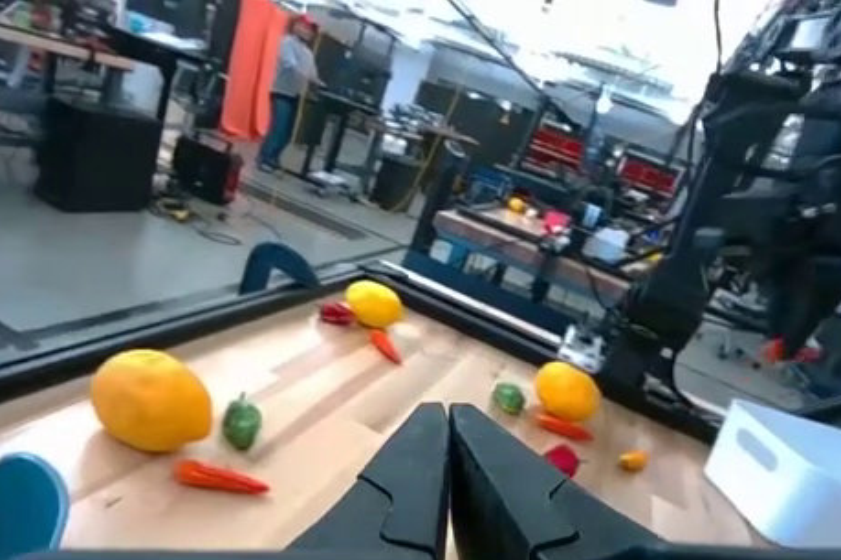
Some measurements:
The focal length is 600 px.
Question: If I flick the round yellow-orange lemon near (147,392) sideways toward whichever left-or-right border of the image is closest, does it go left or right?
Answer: left

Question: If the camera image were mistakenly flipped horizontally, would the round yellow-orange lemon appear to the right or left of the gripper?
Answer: right

